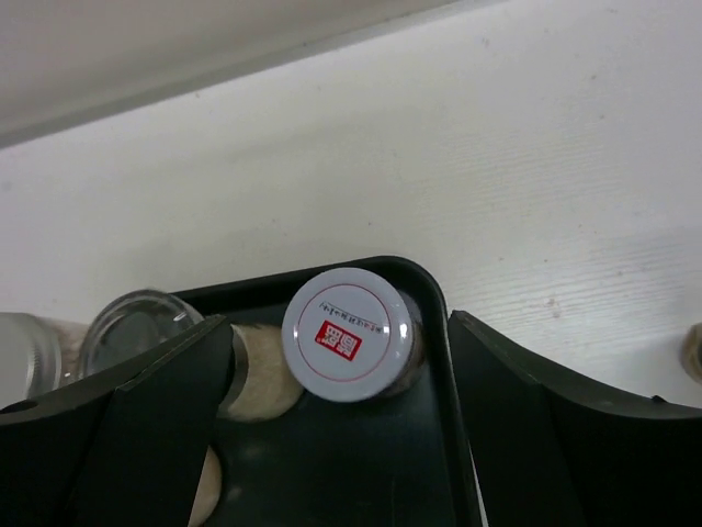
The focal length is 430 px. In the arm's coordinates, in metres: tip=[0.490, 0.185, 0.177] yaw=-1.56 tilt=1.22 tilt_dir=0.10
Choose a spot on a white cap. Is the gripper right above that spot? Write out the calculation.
White cap: pixel (347, 323)
Spot straight below the gripper: (370, 345)
Offset right in the picture ≈ -0.011 m
Offset up in the picture ≈ 0.010 m
Picture right, in the arm's axes = (cos(yaw), sin(yaw)) = (cos(-1.56), sin(-1.56)) = (0.011, -1.000)
Picture up, in the arm's axes = (-sin(yaw), cos(yaw)) = (1.000, 0.011)
Move = offset right * picture right + offset up * picture up = -0.011 * (0.011, -1.000) + 0.010 * (1.000, 0.011) = (0.010, 0.011) m
New position = tip + move = (0.490, 0.185) + (0.010, 0.011) = (0.500, 0.196) m
Length of the move = sqrt(0.010^2 + 0.011^2) = 0.015 m
Lined up (within 0.02 m)? 0.015 < 0.02, so yes
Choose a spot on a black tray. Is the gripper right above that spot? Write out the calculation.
Black tray: pixel (378, 461)
Spot straight below the gripper: (370, 345)
Offset right in the picture ≈ -0.020 m
Offset up in the picture ≈ -0.057 m
Picture right, in the arm's axes = (cos(yaw), sin(yaw)) = (cos(-1.56), sin(-1.56)) = (0.011, -1.000)
Picture up, in the arm's axes = (-sin(yaw), cos(yaw)) = (1.000, 0.011)
Move = offset right * picture right + offset up * picture up = -0.020 * (0.011, -1.000) + (-0.057) * (1.000, 0.011) = (-0.057, 0.019) m
New position = tip + move = (0.490, 0.185) + (-0.057, 0.019) = (0.433, 0.204) m
Length of the move = sqrt((-0.057)^2 + 0.019^2) = 0.060 m
Lined up (within 0.02 m)? 0.060 >= 0.02, so no
